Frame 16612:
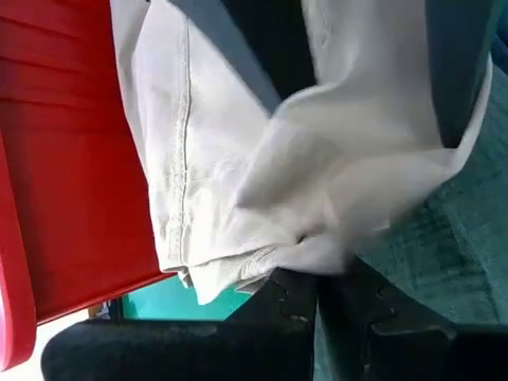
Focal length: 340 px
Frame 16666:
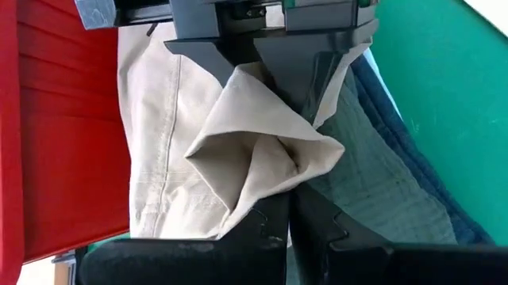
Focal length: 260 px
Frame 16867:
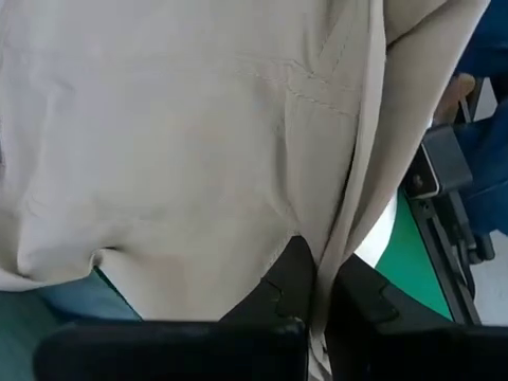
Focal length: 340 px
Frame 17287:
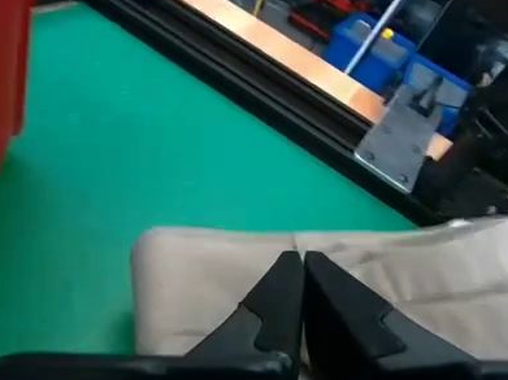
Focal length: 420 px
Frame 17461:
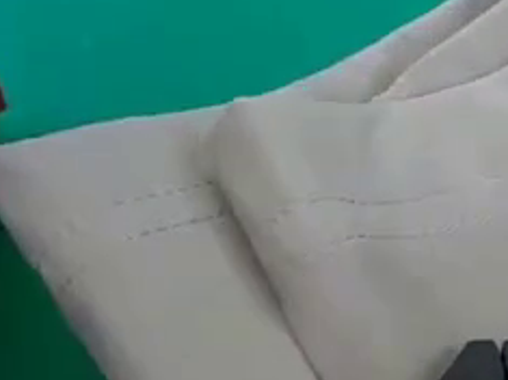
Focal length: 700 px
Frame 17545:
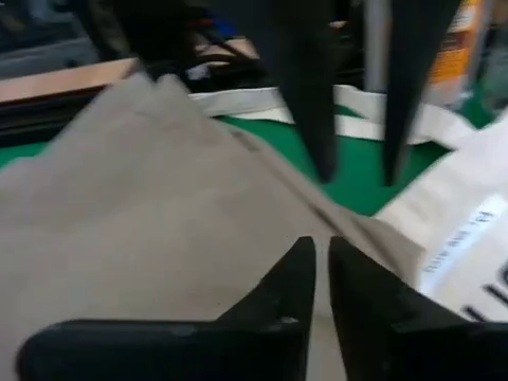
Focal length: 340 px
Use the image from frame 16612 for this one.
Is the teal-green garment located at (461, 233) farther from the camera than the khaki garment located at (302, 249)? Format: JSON {"result": true}
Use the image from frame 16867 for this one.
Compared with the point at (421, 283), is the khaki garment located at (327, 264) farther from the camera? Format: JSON {"result": false}
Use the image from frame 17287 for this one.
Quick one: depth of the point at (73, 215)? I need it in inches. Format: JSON {"result_in": 8.4}
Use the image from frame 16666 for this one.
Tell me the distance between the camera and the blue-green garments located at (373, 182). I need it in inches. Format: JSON {"result_in": 6.9}
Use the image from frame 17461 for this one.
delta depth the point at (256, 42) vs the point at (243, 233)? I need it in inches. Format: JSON {"result_in": 3.9}
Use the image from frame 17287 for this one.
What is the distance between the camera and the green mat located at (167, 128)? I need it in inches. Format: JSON {"result_in": 11.4}
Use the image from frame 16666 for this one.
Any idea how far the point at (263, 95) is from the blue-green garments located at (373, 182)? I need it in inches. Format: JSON {"result_in": 4.5}
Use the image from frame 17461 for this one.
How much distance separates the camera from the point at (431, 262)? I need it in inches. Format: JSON {"result_in": 5.1}
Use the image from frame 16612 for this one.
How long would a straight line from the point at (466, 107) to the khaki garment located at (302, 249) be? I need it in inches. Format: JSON {"result_in": 2.1}
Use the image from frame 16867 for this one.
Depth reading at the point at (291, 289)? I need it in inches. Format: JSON {"result_in": 2.7}
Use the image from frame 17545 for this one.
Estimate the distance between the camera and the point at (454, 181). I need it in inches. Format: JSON {"result_in": 9.1}
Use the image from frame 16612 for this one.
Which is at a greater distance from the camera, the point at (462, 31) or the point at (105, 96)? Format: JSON {"result": "point at (105, 96)"}
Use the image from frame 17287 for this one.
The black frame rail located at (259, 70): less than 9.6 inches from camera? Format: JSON {"result": false}
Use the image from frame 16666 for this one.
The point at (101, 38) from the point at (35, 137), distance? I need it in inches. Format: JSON {"result_in": 5.9}
